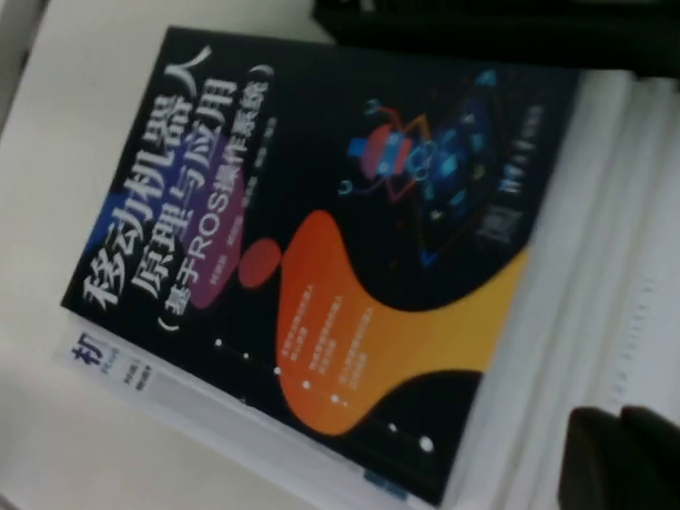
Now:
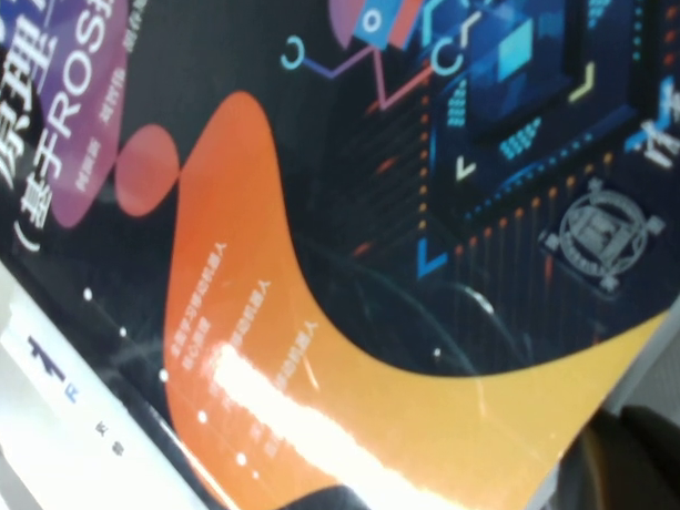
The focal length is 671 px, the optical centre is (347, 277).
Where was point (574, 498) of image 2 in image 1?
on the gripper
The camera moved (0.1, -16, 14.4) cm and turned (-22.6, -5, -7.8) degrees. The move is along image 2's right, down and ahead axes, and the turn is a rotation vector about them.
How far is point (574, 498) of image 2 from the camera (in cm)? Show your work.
Match in image 1: it moves with the camera, so can't triangulate
Depth ≈ 11.0 cm
